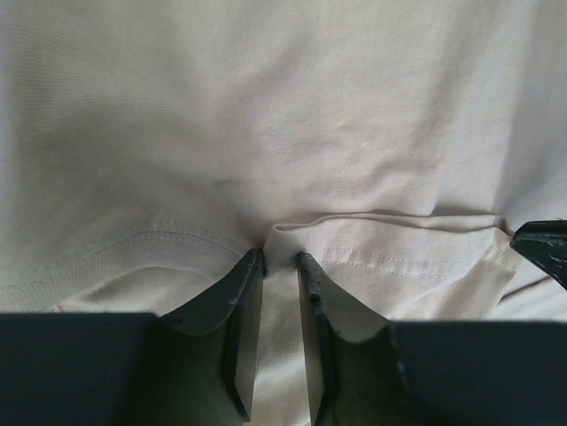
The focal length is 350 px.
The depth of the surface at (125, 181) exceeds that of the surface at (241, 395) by 0.04 m.
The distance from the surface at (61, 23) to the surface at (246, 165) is 0.07 m.
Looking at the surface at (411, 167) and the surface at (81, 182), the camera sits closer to the surface at (81, 182).
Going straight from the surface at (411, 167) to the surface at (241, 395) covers 0.13 m.
